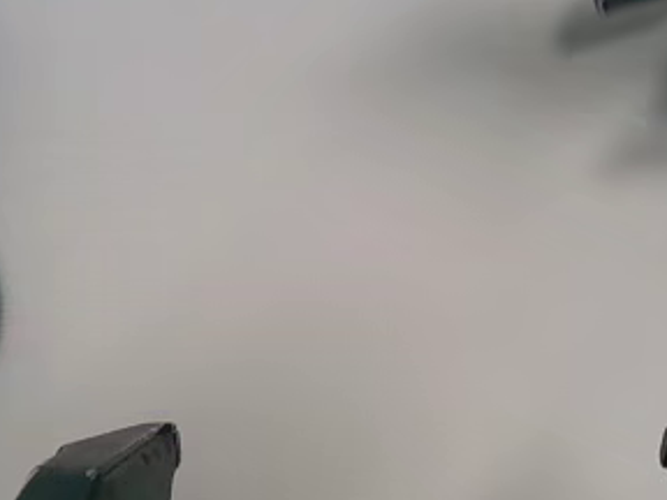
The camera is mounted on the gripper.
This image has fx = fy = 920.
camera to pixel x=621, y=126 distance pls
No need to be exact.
0.25 metres
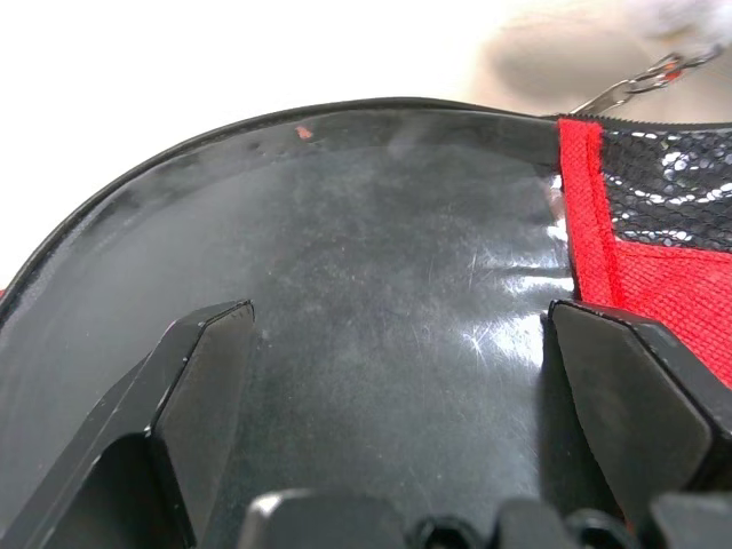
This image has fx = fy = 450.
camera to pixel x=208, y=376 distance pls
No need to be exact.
0.07 metres
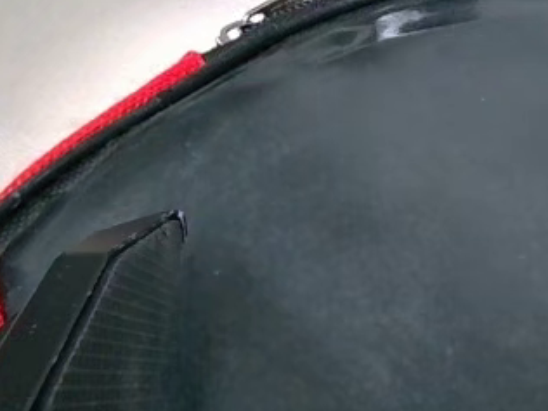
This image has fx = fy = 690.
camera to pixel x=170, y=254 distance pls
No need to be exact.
0.11 metres
